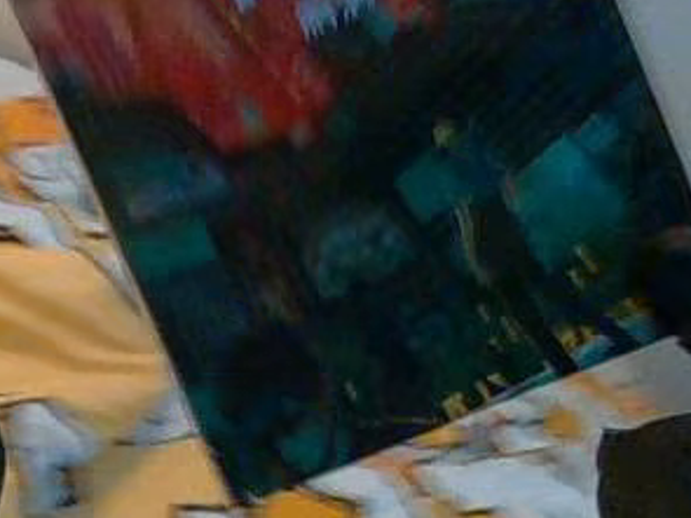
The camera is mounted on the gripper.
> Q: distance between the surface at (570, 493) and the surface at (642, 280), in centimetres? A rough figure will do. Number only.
52
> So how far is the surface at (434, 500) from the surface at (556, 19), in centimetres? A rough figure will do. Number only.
43
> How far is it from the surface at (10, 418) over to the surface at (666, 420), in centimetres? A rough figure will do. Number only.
34
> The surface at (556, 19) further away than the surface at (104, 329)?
No.
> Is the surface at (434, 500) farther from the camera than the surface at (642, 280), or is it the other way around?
surface at (434, 500)
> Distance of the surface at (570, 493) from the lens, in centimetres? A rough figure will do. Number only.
71
